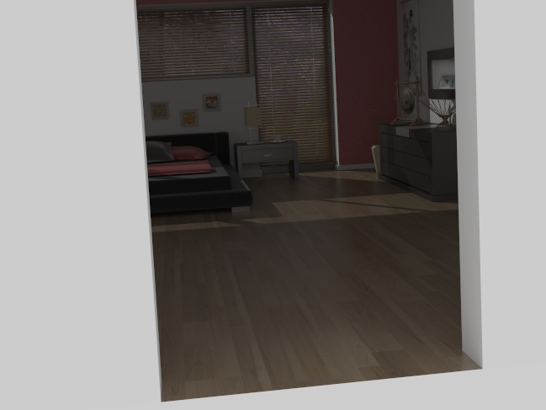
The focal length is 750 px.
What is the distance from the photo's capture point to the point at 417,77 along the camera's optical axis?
8407mm

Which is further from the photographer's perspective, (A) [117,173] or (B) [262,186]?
(B) [262,186]

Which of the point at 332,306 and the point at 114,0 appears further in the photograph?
the point at 332,306

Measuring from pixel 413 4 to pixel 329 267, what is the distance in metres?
4.84

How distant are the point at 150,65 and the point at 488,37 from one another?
6.72m

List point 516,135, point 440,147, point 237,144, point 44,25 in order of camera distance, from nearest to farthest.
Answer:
point 44,25
point 516,135
point 440,147
point 237,144

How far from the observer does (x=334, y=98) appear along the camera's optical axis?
30.2 ft

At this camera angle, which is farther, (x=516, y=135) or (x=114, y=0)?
(x=516, y=135)

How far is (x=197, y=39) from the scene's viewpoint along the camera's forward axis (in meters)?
8.94

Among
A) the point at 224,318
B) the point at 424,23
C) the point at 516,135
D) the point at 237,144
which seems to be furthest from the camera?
the point at 237,144

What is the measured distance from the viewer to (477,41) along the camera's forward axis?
2.66 m

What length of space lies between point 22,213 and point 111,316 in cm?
47

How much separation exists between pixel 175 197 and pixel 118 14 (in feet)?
13.2

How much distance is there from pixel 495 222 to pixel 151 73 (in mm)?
6776

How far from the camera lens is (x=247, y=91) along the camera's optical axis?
8.83m

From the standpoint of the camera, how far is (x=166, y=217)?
21.3 feet

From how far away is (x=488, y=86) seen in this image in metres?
2.69

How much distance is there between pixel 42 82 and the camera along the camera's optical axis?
248 centimetres

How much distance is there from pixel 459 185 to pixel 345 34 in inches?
251

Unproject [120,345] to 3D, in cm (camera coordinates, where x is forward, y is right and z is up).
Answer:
(265, -53, -49)

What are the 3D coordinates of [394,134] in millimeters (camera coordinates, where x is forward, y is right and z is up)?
(7631, 1243, 726)

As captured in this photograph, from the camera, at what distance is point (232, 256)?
4.90m

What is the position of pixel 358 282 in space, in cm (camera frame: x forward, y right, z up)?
(412, 47, -42)
